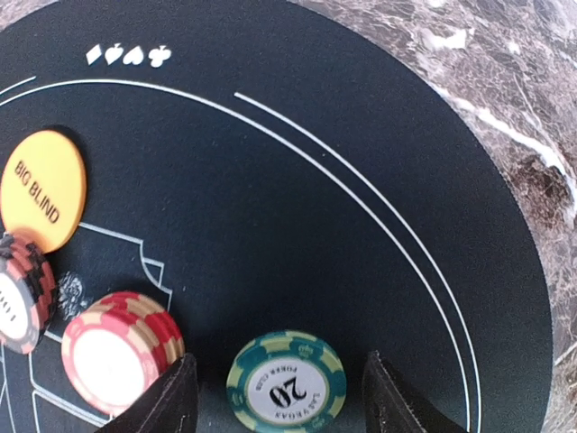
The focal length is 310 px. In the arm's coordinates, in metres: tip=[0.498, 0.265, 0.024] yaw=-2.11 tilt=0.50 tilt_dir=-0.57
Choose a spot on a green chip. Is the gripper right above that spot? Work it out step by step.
Green chip: pixel (287, 379)
Going straight down, the gripper lands at: (281, 373)
Error right in the picture ≈ 0.001 m
Error up in the picture ≈ 0.000 m
Picture right, in the arm's axes = (cos(yaw), sin(yaw)) = (cos(-2.11), sin(-2.11)) = (-0.513, -0.858)
Picture up, in the arm's axes = (-sin(yaw), cos(yaw)) = (0.858, -0.513)
Move = error right * picture right + error up * picture up = 0.001 * (-0.513, -0.858) + 0.000 * (0.858, -0.513) = (-0.001, -0.001) m
Target = tip + move = (0.498, 0.265) + (-0.001, -0.001) = (0.497, 0.264) m
Distance to move = sqrt((-0.001)^2 + (-0.001)^2) = 0.001 m
Lined up (within 0.02 m)? 0.001 < 0.02, so yes
